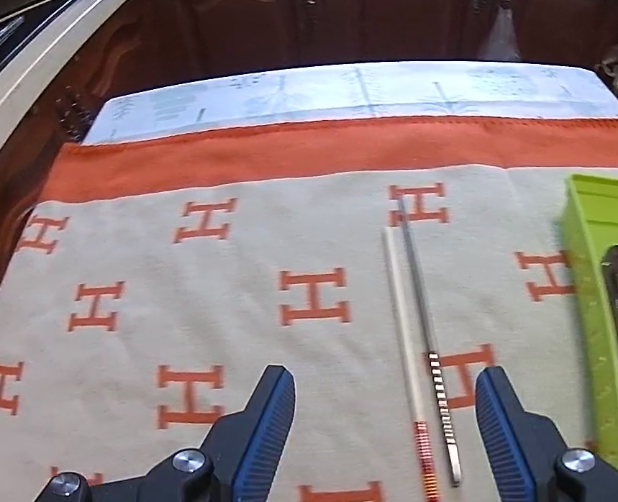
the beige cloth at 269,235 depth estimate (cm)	34.2
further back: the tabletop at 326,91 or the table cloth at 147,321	tabletop
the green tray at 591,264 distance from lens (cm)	24.5
